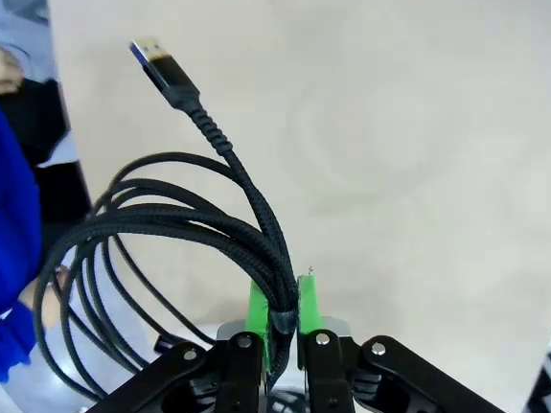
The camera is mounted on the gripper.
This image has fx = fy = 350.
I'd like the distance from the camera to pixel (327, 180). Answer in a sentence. Pixel (327, 180) sits about 340 mm away.
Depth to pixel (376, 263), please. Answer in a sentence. Its depth is about 367 mm.
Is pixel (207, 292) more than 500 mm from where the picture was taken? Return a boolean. False
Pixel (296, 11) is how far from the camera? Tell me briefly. Roughly 285 mm.
